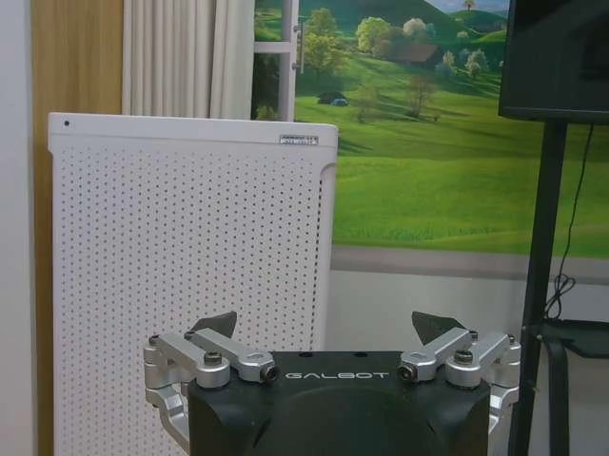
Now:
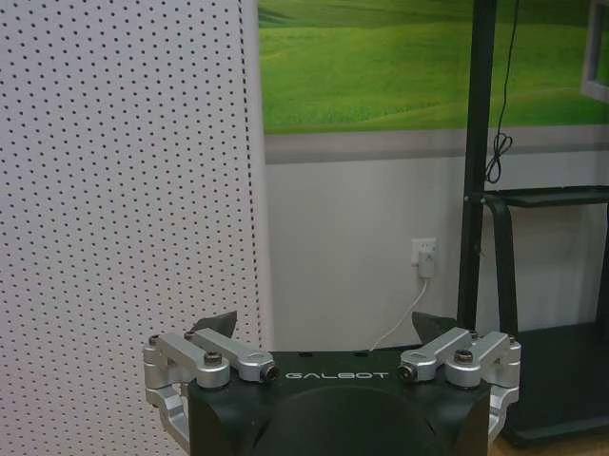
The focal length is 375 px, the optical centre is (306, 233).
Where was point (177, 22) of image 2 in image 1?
[271, 206]
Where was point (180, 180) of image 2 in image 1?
[258, 320]
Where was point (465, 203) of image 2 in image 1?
[523, 332]
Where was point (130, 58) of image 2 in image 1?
[234, 229]
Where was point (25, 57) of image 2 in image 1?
[164, 224]
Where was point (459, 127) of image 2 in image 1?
[522, 253]
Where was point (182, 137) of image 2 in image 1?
[263, 288]
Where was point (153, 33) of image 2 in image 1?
[253, 212]
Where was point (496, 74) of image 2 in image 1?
[566, 207]
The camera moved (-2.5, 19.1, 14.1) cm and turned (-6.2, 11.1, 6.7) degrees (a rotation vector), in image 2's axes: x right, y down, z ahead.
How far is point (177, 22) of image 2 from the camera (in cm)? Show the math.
In image 1: (271, 206)
Lens distortion: small
With the camera's turn undone = (271, 206) rotated by (6.2, -11.1, -6.7) degrees = (189, 172)
Shift in y = 172 − 22 = 150 px
Pixels from centre = 172 − 233 = -61 px
Depth = (focal length × move down − pixels from centre × move ahead) / shift = (375 × 19.1 − (-61) × 14.1) / 150 = (7162.5 − (-860.1)) / 150 = 8022.6 / 150 = 53.5 cm
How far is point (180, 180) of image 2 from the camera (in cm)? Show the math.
In image 1: (258, 320)
Lens distortion: small
With the camera's turn undone = (258, 320) rotated by (6.2, -11.1, -6.7) degrees = (192, 290)
Shift in y = 290 − 180 = 110 px
Pixels from centre = 290 − 233 = 57 px
Depth = (focal length × move down − pixels from centre × move ahead) / shift = (375 × 19.1 − 57 × 14.1) / 110 = (7162.5 − 803.7) / 110 = 6358.8 / 110 = 57.8 cm
